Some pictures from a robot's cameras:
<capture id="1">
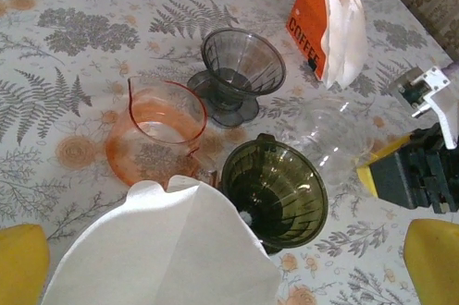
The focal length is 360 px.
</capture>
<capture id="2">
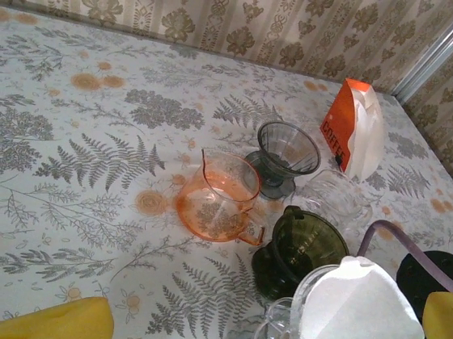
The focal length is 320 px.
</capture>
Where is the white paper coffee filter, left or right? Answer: right
